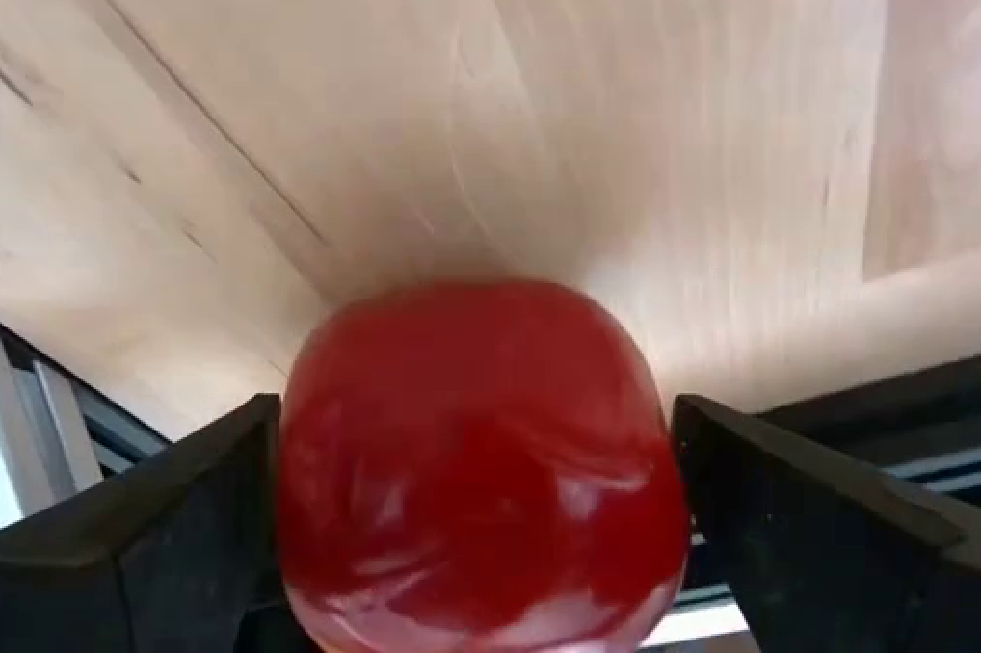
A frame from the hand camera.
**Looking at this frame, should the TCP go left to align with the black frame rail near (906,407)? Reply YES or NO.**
NO

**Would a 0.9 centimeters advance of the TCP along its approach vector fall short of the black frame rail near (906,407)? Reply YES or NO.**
YES

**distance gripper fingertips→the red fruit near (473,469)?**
1.1 inches

